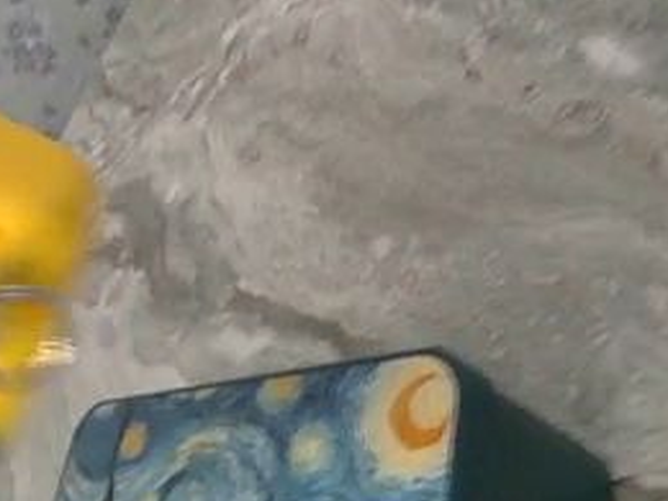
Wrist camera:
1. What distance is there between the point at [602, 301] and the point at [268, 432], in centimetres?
about 11.6 centimetres
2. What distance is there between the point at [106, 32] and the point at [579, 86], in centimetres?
about 50.7 centimetres
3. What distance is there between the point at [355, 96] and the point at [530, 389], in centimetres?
about 19.1 centimetres
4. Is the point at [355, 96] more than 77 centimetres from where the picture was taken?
no
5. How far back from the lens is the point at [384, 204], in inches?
about 16.7 inches
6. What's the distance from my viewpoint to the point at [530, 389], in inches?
about 13.1 inches
